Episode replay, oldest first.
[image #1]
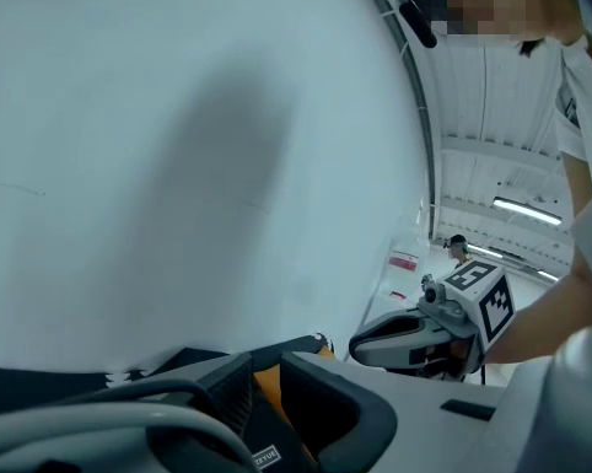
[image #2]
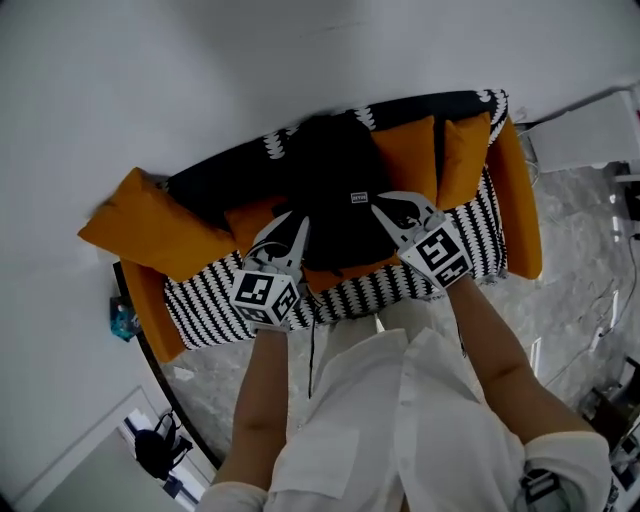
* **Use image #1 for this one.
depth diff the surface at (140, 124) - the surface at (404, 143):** -42 inches
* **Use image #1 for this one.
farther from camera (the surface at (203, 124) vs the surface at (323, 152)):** the surface at (323, 152)
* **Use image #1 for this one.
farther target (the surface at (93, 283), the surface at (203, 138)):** the surface at (203, 138)
